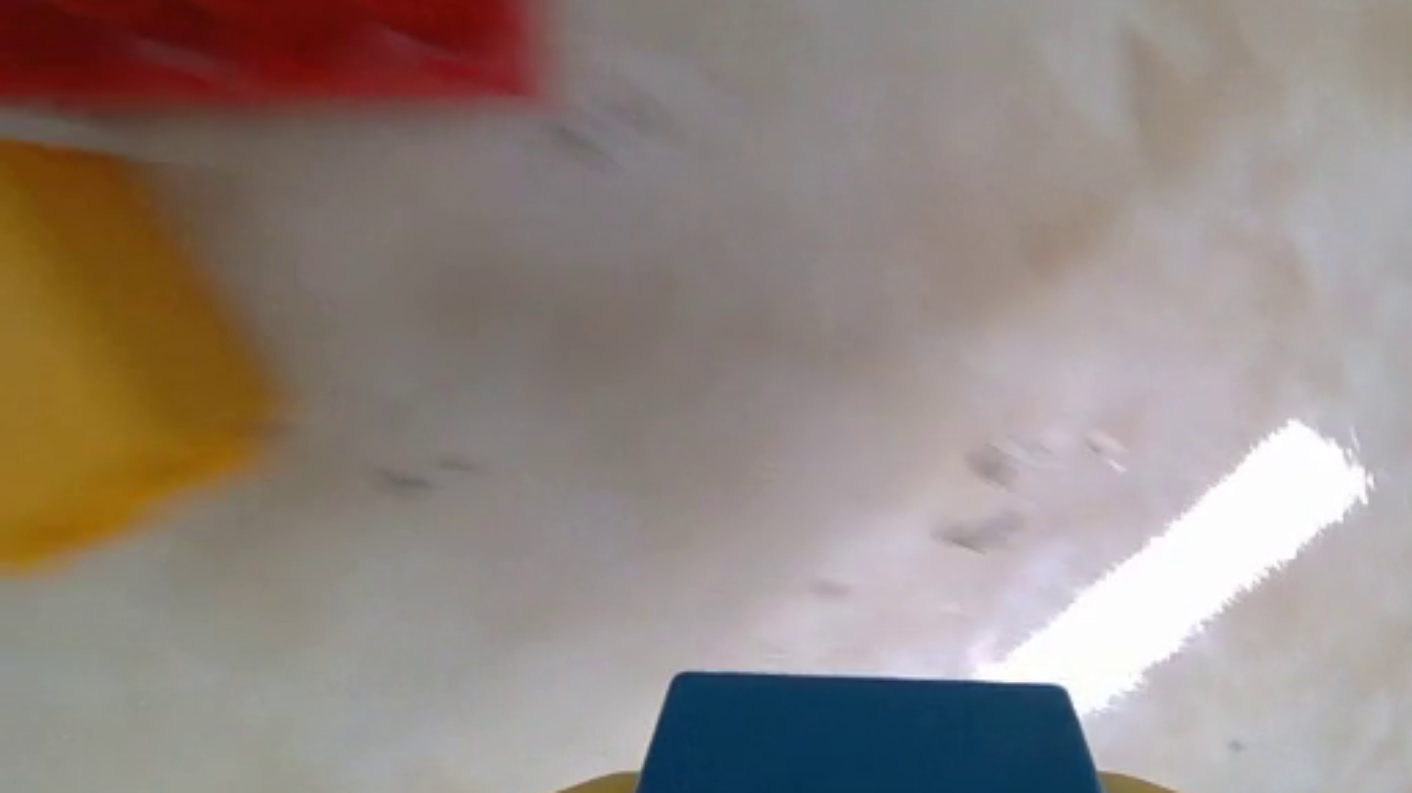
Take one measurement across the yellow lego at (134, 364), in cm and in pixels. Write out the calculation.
True span ≈ 4.4 cm
Edge pixels: (134, 183), (134, 524)
Span in the image = 524 − 183 = 341 px
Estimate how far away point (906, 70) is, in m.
0.145
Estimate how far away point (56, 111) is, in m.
0.138
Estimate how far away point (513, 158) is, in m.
0.144
